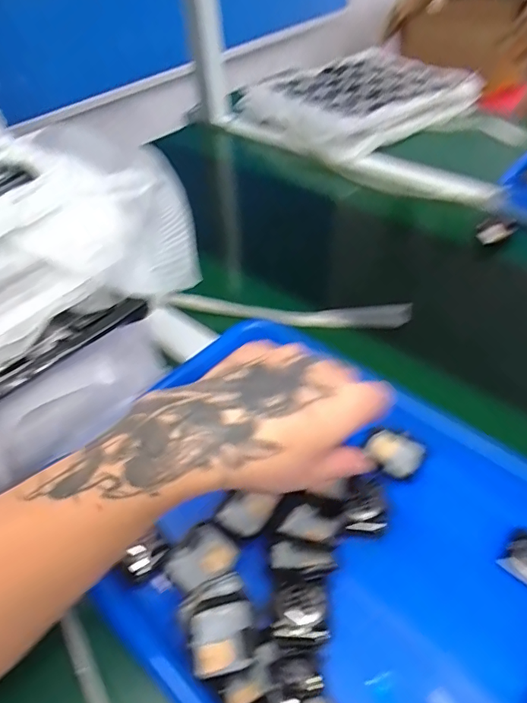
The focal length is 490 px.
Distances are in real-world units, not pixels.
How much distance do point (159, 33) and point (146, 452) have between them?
58.18 inches

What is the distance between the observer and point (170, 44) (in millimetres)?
1409

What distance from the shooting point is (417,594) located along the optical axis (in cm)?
33.5

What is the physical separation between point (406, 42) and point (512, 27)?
33.1 centimetres

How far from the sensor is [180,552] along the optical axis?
32.9 centimetres

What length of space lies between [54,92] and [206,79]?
1.970 feet

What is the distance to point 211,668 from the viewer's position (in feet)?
0.901

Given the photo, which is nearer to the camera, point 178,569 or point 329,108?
point 178,569

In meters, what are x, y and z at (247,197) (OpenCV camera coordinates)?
(-0.033, -0.311, 0.996)

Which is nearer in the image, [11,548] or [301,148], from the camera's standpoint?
[11,548]

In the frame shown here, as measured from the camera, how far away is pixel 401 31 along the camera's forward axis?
167.5cm

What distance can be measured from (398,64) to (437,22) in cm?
102.3

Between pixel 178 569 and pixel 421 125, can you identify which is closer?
pixel 178 569

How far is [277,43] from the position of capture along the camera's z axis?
1555 mm

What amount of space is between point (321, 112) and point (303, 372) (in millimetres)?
655

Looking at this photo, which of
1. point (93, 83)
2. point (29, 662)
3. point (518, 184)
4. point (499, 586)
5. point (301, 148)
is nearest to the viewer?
point (29, 662)

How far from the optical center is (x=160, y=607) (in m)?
0.304

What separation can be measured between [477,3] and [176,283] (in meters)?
1.936

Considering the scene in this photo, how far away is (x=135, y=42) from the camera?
4.358 ft

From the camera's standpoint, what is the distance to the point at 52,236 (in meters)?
0.299

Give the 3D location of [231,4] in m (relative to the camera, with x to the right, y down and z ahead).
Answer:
(-0.083, -0.889, 1.265)

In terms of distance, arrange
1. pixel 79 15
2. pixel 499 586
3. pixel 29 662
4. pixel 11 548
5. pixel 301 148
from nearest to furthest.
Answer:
pixel 11 548
pixel 29 662
pixel 499 586
pixel 301 148
pixel 79 15

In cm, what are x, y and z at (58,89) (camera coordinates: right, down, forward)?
(-50.1, -63.8, 120.7)
